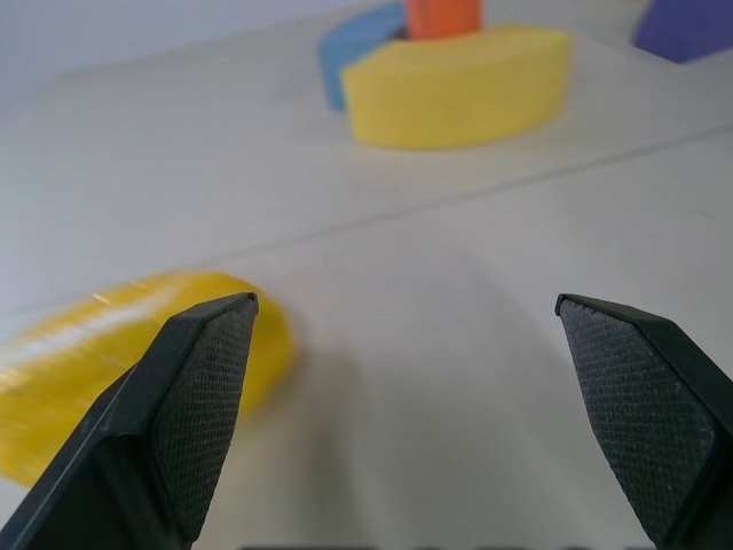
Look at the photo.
In the comparison between pixel <596, 352> and pixel <86, 369>, the closer to the camera is pixel <596, 352>.
Pixel <471, 16> is more remote from the camera than pixel <201, 470> by 9 in.
Seen from the camera, pixel <633, 34> lies further off than pixel <357, 432> by about 8 in.
From pixel <633, 34> to pixel <596, 352> it is 14 in.
The 3D distance between pixel <471, 16> and pixel <201, 470> comes to 12 in.
